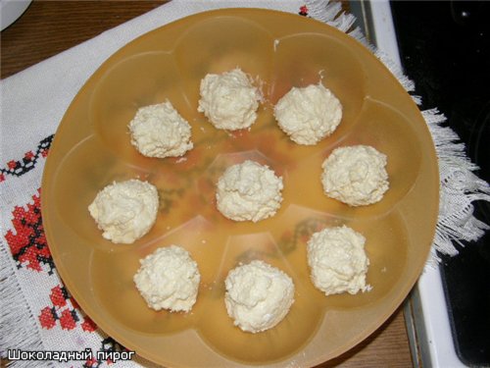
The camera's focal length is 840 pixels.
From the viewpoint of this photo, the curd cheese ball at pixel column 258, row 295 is 57.8 cm away.
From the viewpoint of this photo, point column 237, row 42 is 63.0 cm away.
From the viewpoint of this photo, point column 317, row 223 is 62.1 cm away.
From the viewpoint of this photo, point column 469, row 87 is 62.1 cm away.
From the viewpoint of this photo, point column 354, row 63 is 61.2 cm away.
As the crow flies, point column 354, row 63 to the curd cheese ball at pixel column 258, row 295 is 18.3 cm.
